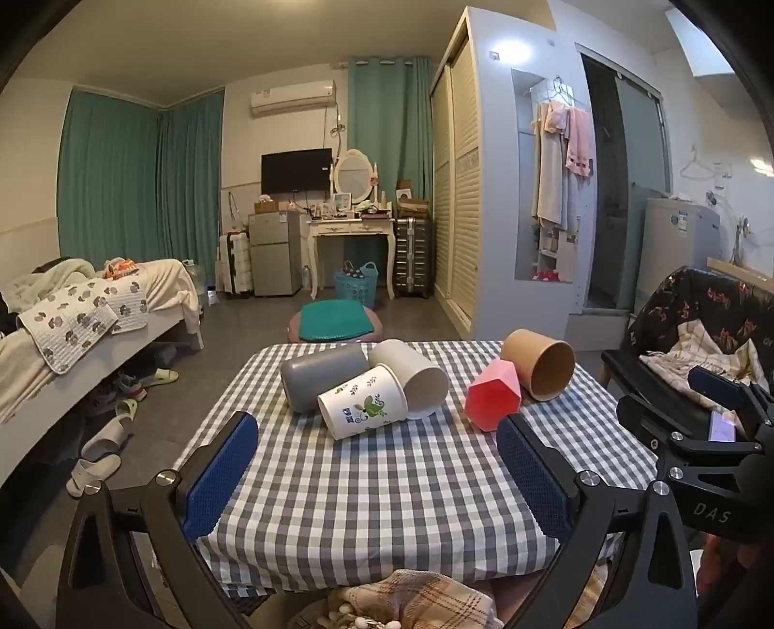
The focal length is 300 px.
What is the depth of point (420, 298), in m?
2.63
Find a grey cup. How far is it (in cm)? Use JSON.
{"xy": [322, 378], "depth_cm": 34.3}
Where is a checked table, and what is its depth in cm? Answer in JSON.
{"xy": [387, 494], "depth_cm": 24.3}
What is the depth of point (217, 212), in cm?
285.6
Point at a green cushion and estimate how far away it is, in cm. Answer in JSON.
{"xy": [334, 322], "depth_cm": 79.1}
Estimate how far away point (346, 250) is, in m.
2.78
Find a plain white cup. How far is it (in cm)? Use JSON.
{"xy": [414, 378], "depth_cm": 32.6}
